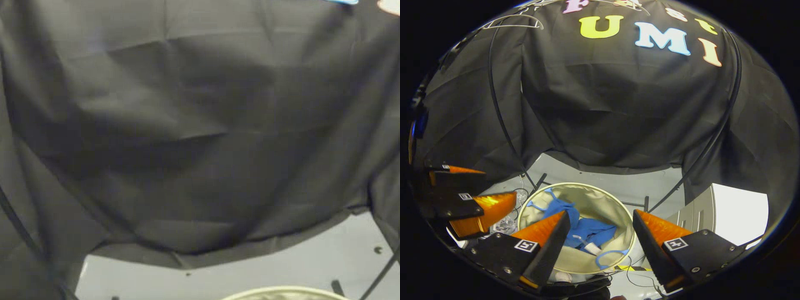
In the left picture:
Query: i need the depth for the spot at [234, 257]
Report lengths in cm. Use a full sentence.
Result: The depth of the spot at [234, 257] is 104.5 centimetres.
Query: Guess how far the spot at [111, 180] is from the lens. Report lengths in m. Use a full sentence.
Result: The spot at [111, 180] has a depth from the camera of 0.934 metres.
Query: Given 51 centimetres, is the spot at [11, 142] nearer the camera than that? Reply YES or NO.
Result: NO
